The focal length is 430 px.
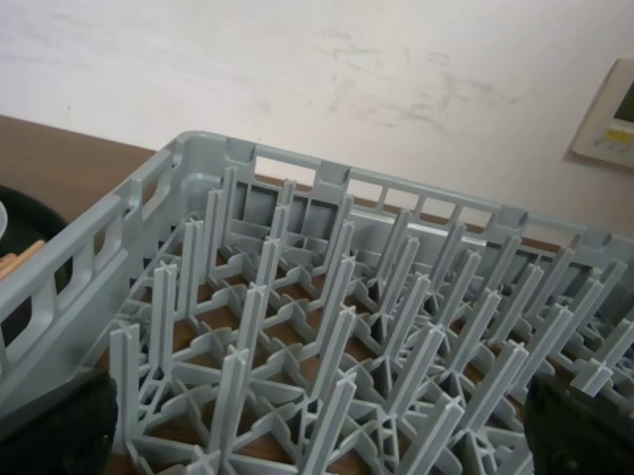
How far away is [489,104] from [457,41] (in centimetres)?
9.3

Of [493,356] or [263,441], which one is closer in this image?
[263,441]

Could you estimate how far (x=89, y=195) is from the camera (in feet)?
1.535

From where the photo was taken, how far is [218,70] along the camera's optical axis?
0.555 metres

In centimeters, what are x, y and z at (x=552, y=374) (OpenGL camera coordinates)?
(21.5, -12.5, -38.7)

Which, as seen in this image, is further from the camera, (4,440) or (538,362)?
(538,362)

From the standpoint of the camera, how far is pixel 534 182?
61.6cm

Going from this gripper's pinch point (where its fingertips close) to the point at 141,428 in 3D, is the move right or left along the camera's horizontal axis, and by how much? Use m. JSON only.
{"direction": "left", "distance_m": 0.100}

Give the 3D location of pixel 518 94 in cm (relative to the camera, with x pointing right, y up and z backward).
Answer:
(26.5, 18.8, -55.8)

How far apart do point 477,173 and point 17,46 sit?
0.641m

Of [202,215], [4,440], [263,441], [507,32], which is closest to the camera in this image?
[4,440]

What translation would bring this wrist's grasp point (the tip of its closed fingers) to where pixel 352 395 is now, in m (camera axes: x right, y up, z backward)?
(0.018, -0.047, -0.125)

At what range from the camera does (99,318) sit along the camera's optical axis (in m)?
0.280

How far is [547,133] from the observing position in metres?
0.581

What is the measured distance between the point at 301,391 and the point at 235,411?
71 millimetres

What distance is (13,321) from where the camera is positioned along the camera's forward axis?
296 millimetres

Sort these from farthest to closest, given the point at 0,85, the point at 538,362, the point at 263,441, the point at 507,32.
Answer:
the point at 0,85
the point at 507,32
the point at 538,362
the point at 263,441

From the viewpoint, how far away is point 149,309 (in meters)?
0.317

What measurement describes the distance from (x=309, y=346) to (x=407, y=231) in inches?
7.41

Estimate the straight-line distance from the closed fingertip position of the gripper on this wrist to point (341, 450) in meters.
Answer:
0.194

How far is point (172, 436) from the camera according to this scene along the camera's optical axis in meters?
0.251

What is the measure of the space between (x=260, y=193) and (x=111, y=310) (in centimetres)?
19.7

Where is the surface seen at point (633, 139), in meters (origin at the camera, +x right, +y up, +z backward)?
(0.435, 0.135, -0.581)

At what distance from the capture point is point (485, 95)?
1.836 feet

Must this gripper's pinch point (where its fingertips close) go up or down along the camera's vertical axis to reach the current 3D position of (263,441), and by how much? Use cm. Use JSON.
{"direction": "down", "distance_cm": 9.0}

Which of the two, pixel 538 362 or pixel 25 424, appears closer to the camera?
pixel 25 424

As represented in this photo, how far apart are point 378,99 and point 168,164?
1.033 feet
